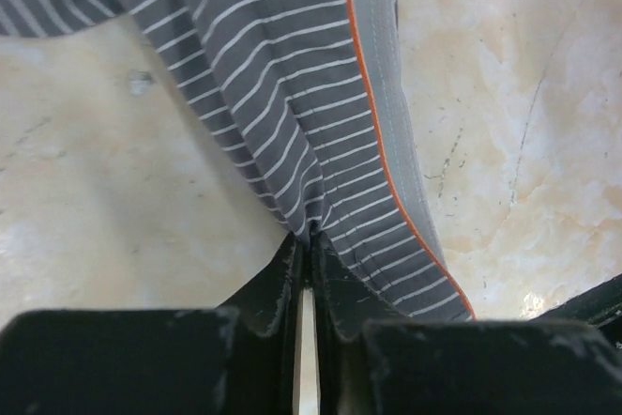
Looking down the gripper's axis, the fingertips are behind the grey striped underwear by 4.4 cm.
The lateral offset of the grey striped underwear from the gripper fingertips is 1.2 cm to the left.
